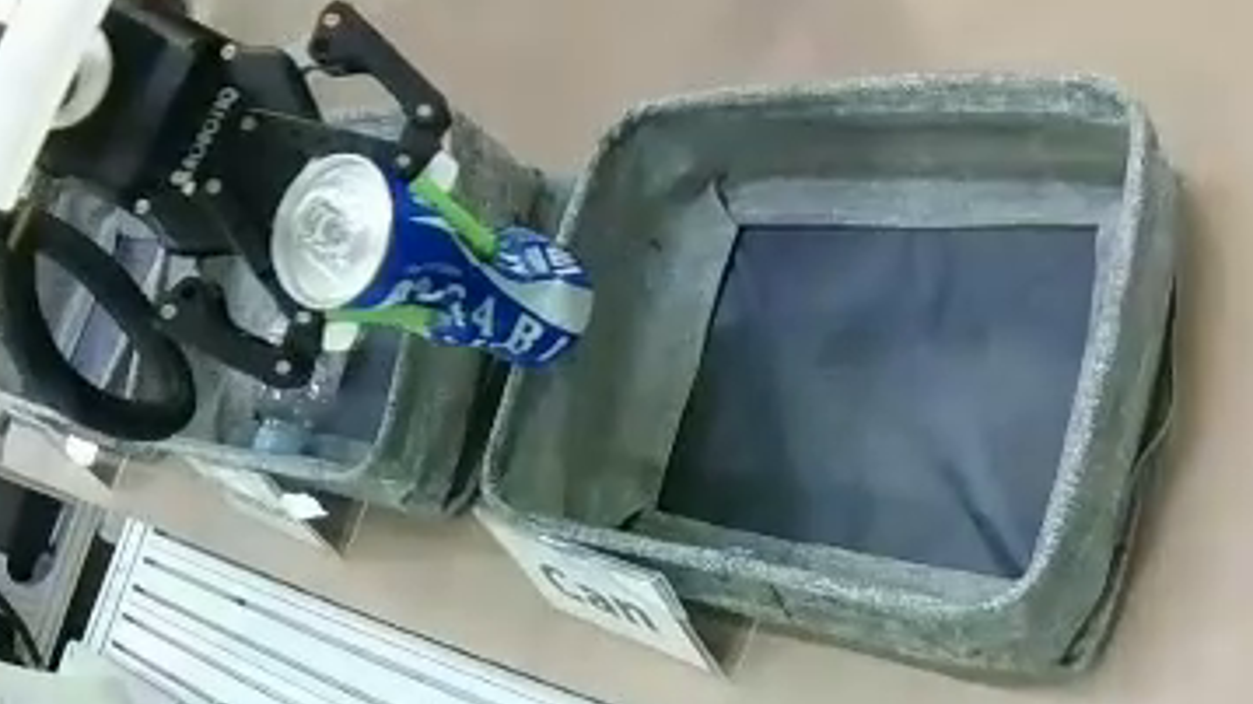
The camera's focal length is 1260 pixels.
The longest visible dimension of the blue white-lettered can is 121mm.
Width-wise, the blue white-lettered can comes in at 45mm.
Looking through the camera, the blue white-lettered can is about 409mm away.
